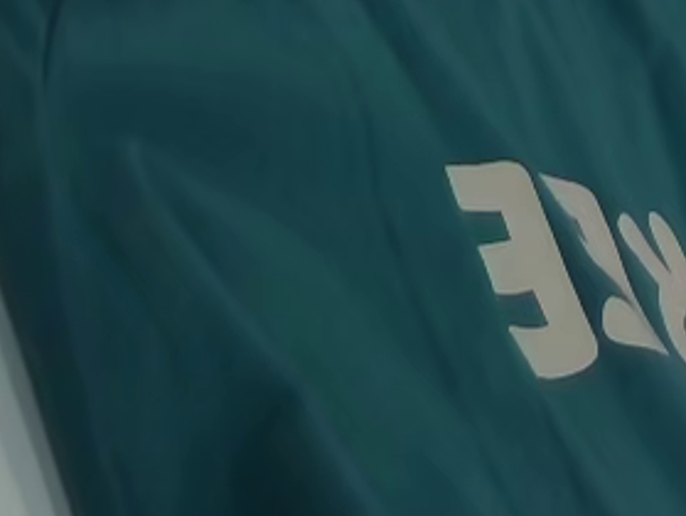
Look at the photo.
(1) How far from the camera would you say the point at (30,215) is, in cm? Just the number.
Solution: 24.2
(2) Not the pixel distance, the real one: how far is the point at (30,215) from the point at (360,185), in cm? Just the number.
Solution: 8.9
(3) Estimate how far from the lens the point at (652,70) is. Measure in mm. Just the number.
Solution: 472
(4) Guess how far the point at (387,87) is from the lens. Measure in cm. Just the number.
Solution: 33.9
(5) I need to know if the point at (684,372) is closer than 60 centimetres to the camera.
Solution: Yes
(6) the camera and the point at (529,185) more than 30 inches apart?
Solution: No
